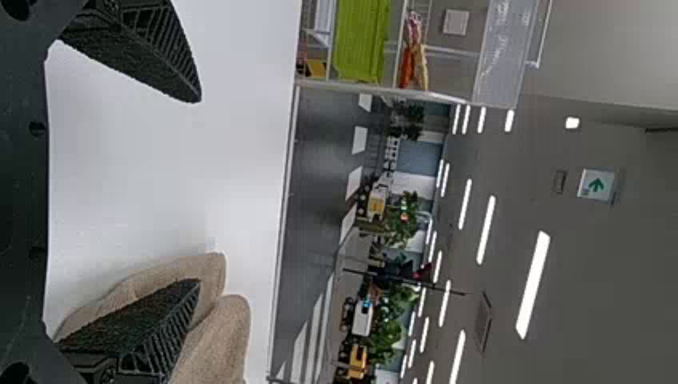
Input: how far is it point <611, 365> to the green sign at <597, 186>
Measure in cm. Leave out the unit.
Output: 135
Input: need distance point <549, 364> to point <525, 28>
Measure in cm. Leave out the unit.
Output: 333
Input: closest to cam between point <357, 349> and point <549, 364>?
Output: point <549, 364>
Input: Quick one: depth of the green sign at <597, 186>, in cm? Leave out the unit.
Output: 274
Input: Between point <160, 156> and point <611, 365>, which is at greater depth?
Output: point <611, 365>
